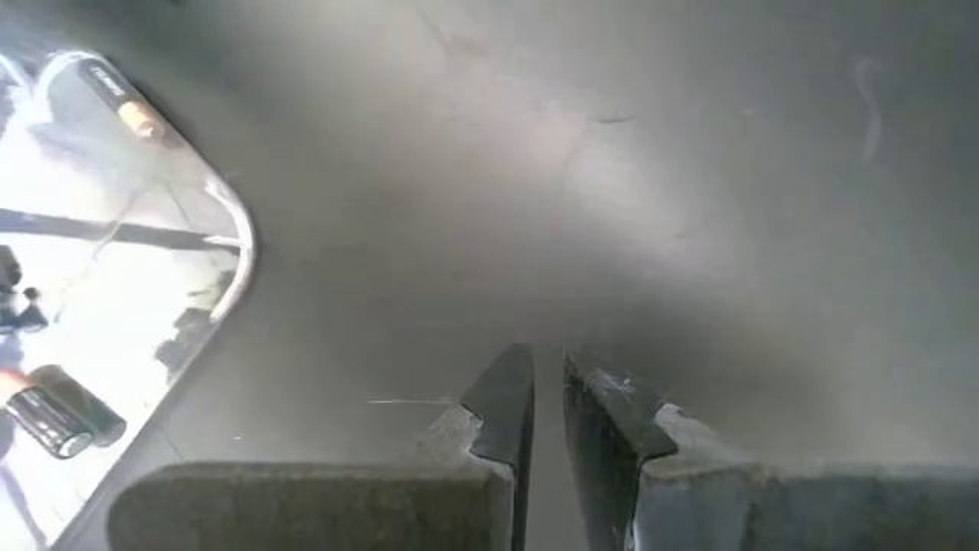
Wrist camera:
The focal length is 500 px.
**Question:** From the camera's view, which side of the gripper is the dark battery at column 103, row 421 on, left or right?
**Answer:** left

**Question:** When the gripper slides sideways to push the dark battery at column 103, row 421, which side of the gripper leads, right or left, from the camera's view?
**Answer:** left

